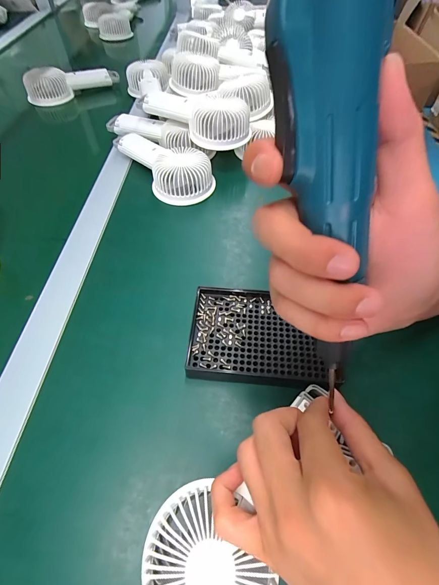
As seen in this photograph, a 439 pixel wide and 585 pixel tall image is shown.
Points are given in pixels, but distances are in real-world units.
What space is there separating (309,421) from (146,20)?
55.52 inches

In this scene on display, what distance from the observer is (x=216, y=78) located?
0.48 m

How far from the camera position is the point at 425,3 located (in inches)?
73.46

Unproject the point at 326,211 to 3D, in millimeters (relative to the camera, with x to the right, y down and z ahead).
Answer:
(47, -36, 127)

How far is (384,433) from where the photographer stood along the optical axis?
9.84 inches

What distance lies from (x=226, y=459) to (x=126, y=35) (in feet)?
3.35

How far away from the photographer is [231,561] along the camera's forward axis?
16.9 centimetres

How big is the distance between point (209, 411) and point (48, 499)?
136 millimetres

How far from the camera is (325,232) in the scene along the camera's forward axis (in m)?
0.13

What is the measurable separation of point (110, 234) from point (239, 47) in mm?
481

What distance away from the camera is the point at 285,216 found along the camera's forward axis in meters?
0.14

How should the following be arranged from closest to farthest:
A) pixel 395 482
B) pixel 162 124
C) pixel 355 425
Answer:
pixel 395 482 → pixel 355 425 → pixel 162 124

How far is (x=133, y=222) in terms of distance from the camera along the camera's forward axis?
0.38 metres

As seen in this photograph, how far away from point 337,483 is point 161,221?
13.14 inches

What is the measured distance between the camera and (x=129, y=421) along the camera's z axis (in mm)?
249

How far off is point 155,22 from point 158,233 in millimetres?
1174

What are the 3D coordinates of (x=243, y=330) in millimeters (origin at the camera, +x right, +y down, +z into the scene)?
(23, 36, 281)

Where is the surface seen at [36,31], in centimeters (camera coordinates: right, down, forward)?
(-57.7, -82.2, 91.3)

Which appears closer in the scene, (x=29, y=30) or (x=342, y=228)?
(x=342, y=228)

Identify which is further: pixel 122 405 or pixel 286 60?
pixel 122 405

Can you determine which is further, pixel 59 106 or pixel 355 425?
pixel 59 106

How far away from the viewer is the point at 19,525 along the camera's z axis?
0.690ft

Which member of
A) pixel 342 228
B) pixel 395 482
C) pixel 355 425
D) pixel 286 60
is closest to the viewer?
pixel 286 60
